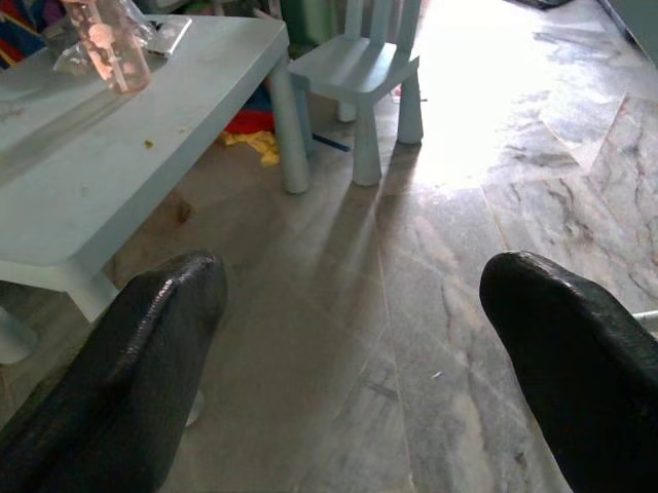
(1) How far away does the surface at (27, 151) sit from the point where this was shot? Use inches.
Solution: It's roughly 23.8 inches from the lens.
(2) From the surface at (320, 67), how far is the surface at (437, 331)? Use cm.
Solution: Approximately 69.5 centimetres.
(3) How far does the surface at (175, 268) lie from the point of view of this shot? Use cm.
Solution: It's 8.0 centimetres away.
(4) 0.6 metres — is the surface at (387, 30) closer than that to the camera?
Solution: no
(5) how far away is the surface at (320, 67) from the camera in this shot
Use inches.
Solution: Estimated at 40.5 inches.
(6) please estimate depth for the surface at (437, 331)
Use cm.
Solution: It's roughly 82.8 centimetres from the lens.
